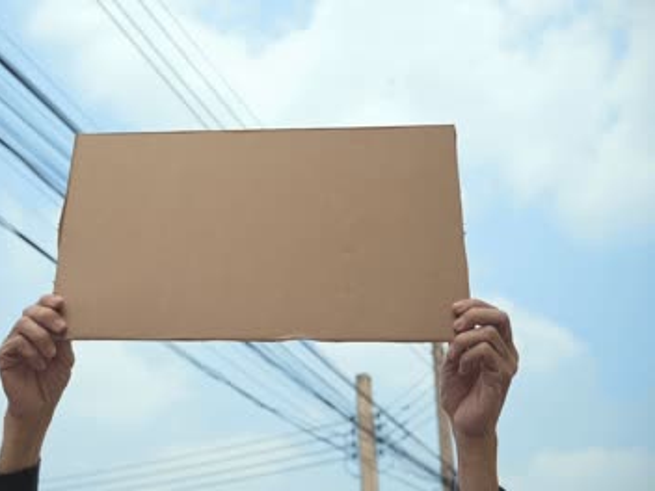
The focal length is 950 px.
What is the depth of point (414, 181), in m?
1.093
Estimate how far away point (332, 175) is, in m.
1.109
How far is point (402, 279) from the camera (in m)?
1.047
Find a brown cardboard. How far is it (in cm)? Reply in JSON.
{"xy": [265, 235], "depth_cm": 108.6}
